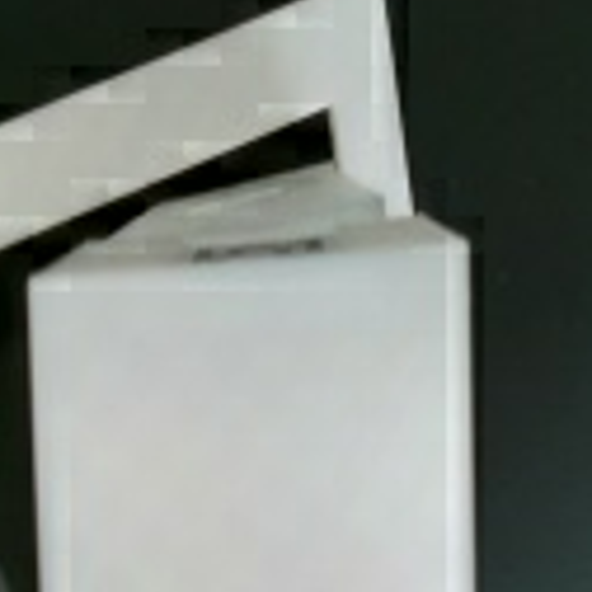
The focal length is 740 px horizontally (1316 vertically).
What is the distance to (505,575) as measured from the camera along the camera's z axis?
0.274m

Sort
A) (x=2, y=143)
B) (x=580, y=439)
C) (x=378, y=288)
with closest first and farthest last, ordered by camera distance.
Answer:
(x=378, y=288) → (x=2, y=143) → (x=580, y=439)

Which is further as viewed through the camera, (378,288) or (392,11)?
(392,11)

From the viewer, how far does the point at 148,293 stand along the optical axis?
0.094 meters

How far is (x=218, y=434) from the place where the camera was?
95mm

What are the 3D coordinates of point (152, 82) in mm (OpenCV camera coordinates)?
(-44, -37, 228)

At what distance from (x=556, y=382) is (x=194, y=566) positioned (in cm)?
20.5

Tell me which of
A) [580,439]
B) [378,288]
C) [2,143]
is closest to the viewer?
[378,288]

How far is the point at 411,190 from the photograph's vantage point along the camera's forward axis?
0.263 meters

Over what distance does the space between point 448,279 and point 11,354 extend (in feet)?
0.670

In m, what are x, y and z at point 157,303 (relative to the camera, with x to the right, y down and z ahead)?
(-0.017, 0.000, 0.094)

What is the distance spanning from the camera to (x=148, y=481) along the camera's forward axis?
0.314 ft

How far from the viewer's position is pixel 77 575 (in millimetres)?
96

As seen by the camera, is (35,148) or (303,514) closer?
(303,514)

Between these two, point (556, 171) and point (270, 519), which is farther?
point (556, 171)

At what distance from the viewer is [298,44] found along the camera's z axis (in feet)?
0.750

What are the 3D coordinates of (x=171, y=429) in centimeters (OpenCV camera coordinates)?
(-1.6, 0.9, 9.5)

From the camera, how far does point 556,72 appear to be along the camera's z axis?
262mm

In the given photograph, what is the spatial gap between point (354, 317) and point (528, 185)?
0.188 m

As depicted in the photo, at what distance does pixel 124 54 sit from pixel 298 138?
0.202ft

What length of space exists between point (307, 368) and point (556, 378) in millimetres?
199

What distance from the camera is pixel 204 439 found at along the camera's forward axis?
95mm
